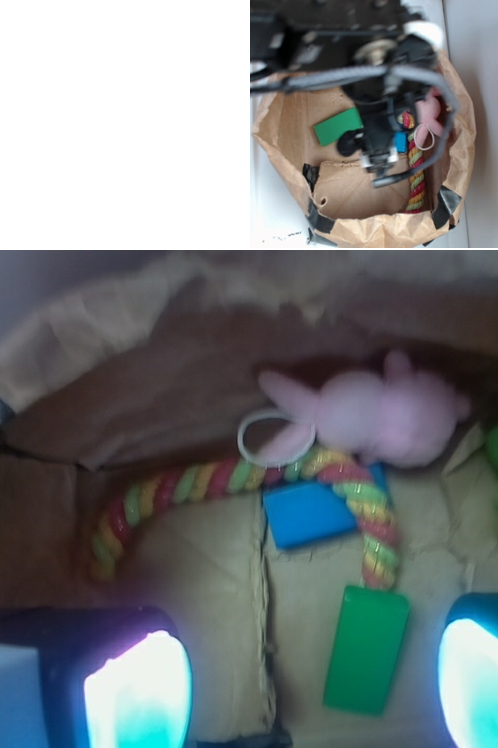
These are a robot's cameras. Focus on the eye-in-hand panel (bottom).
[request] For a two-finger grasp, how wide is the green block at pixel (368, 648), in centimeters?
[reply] around 3.1 centimeters
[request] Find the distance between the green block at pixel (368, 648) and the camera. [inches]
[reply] around 6.4 inches
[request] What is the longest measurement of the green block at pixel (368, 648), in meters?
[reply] around 0.061 meters
